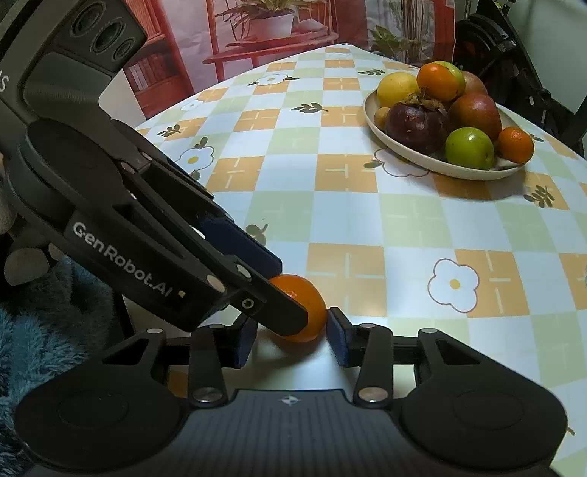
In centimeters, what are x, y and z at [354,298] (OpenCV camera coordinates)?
(3.9, 3.8, 17.5)

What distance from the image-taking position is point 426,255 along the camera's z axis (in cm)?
18.5

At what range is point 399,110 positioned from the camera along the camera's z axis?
0.218m

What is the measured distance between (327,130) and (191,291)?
0.873 ft

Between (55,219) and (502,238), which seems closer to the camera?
(55,219)

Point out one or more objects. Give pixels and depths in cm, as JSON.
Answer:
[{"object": "plate", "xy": [454, 171], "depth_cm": 20.2}]

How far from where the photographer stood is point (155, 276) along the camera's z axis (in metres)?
0.073

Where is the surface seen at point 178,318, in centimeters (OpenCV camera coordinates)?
(-3.6, 2.5, 8.1)

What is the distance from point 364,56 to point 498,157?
36.3cm

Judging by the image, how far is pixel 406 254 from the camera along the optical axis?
0.618 feet

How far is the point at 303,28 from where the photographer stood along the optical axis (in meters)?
0.738

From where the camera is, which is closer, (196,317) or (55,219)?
(55,219)

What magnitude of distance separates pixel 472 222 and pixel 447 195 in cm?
3.4

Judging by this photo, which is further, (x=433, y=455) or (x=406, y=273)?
(x=406, y=273)

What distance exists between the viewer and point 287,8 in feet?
2.210

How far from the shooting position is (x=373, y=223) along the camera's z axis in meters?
0.210

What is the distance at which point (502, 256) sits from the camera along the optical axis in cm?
17.1

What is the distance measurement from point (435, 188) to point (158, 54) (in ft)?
2.992
